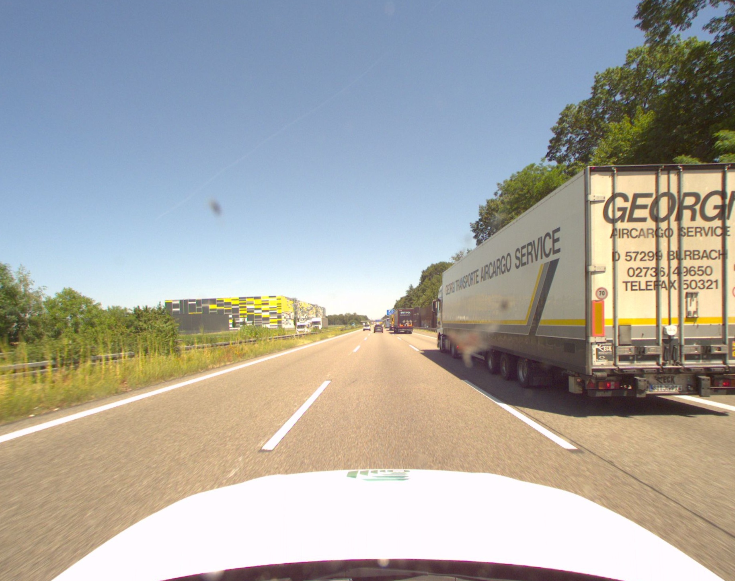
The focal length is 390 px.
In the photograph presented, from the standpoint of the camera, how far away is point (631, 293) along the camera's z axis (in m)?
5.32

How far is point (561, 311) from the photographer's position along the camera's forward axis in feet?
22.7

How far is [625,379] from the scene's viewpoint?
5.45 meters

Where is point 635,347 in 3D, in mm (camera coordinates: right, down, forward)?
(3570, 759, 5072)

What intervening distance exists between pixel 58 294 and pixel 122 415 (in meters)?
45.5

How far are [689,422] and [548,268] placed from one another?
3.30 m

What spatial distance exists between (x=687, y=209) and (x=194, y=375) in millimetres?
12677

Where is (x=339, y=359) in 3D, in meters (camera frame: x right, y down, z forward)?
(-1.16, 3.00, 16.70)

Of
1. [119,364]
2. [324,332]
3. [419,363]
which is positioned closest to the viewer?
[119,364]

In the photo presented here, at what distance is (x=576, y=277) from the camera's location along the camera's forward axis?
20.9 feet

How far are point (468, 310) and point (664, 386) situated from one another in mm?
8728

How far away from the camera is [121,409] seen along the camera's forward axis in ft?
23.9

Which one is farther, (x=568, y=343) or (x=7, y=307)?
(x=7, y=307)

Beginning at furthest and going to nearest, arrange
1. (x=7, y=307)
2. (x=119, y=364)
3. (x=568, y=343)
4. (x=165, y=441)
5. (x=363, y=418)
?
(x=7, y=307), (x=119, y=364), (x=568, y=343), (x=363, y=418), (x=165, y=441)

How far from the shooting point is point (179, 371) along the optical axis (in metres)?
12.8

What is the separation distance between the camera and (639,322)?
508 cm

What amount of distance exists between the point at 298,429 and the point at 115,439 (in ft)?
8.12

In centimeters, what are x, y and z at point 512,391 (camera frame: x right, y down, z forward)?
(315, 218, 826)

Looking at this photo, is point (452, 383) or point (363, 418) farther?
point (452, 383)

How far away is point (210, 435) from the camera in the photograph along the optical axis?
17.4 feet

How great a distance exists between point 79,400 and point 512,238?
10.4 meters

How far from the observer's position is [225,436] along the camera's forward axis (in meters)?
5.27

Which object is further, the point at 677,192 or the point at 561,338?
the point at 561,338
